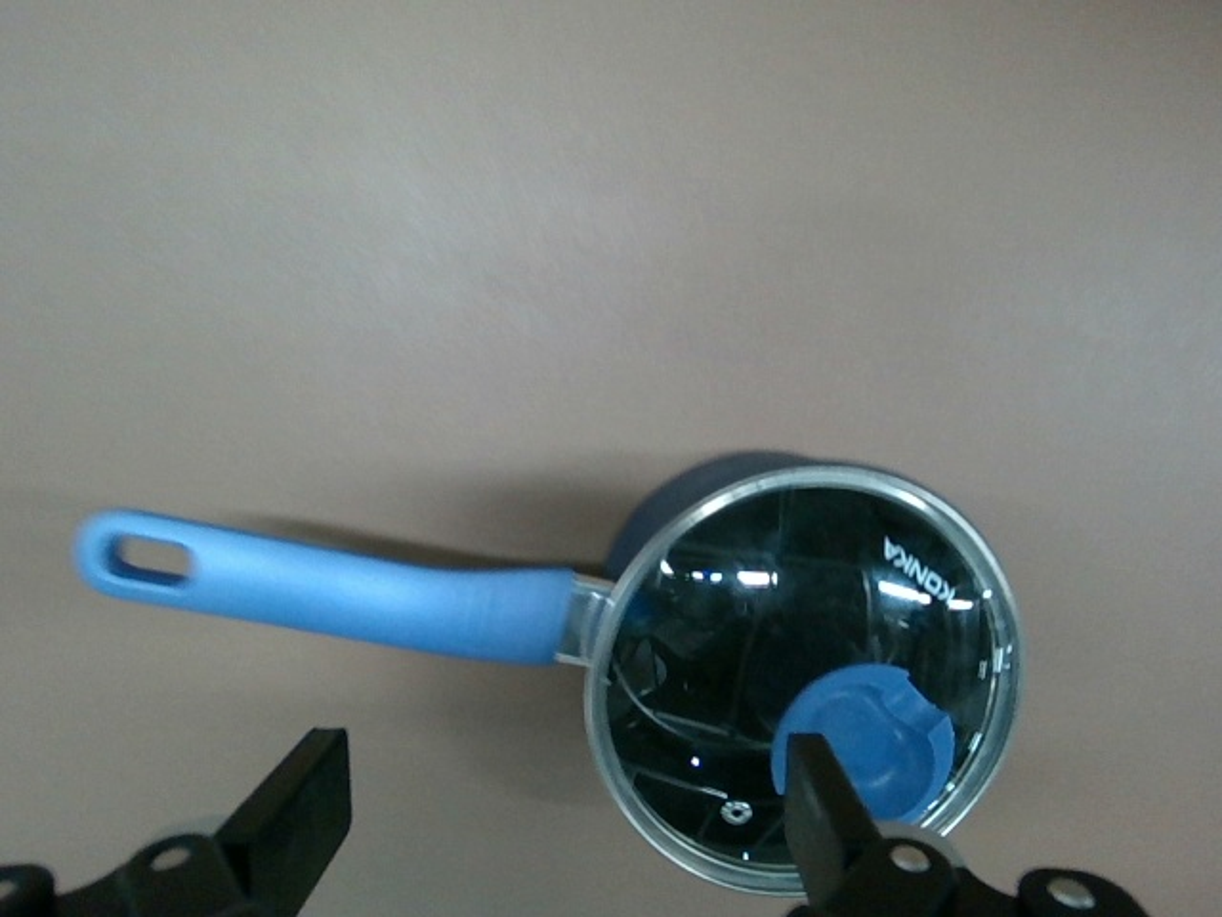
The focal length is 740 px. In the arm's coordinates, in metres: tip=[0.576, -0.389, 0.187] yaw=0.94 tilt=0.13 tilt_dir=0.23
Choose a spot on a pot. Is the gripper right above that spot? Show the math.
Pot: at (699, 509)
Spot straight below the gripper: (557, 567)
Error right in the picture ≈ 0.052 m
Error up in the picture ≈ 0.027 m
Picture right, in the arm's axes = (cos(yaw), sin(yaw)) = (cos(0.94), sin(0.94)) = (0.590, 0.808)
Picture up, in the arm's axes = (-sin(yaw), cos(yaw)) = (-0.808, 0.590)
Move = error right × picture right + error up × picture up = 0.052 × (0.590, 0.808) + 0.027 × (-0.808, 0.590) = (0.009, 0.058) m
Goal = tip + move = (0.576, -0.389) + (0.009, 0.058) = (0.585, -0.331) m
Length of the move = √(0.009² + 0.058²) = 0.059 m
Lined up (within 0.02 m)? 0.059 ≥ 0.02, so no
